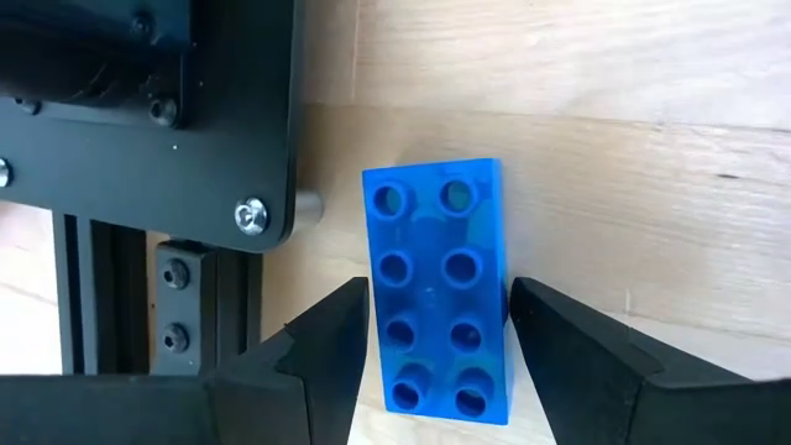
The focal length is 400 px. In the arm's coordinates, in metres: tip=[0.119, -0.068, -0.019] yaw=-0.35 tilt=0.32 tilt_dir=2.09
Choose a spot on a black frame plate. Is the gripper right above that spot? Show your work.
Black frame plate: pixel (141, 177)
Going straight down, the gripper lands at: (436, 296)
Offset right in the image ≈ -0.074 m
Offset up in the image ≈ 0.034 m
Image right, in the arm's axes = (cos(yaw), sin(yaw)) = (cos(-0.35), sin(-0.35)) = (0.939, -0.343)
Image up, in the arm's axes = (-sin(yaw), cos(yaw)) = (0.343, 0.939)
Move = offset right * image right + offset up * image up = -0.074 * (0.939, -0.343) + 0.034 * (0.343, 0.939) = (-0.058, 0.057) m
Goal = tip + move = (0.119, -0.068) + (-0.058, 0.057) = (0.061, -0.011) m
Distance to move = sqrt((-0.058)^2 + 0.057^2) = 0.081 m
Lined up (within 0.02 m)? 0.081 >= 0.02, so no
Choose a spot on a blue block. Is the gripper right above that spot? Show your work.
Blue block: pixel (433, 202)
Going straight down, the gripper lands at: (436, 296)
Offset right in the image ≈ 0.002 m
Offset up in the image ≈ 0.027 m
Image right, in the arm's axes = (cos(yaw), sin(yaw)) = (cos(-0.35), sin(-0.35)) = (0.939, -0.343)
Image up, in the arm's axes = (-sin(yaw), cos(yaw)) = (0.343, 0.939)
Move = offset right * image right + offset up * image up = 0.002 * (0.939, -0.343) + 0.027 * (0.343, 0.939) = (0.011, 0.025) m
Goal = tip + move = (0.119, -0.068) + (0.011, 0.025) = (0.130, -0.043) m
Distance to move = sqrt(0.011^2 + 0.025^2) = 0.027 m
Lined up (within 0.02 m)? 0.027 >= 0.02, so no
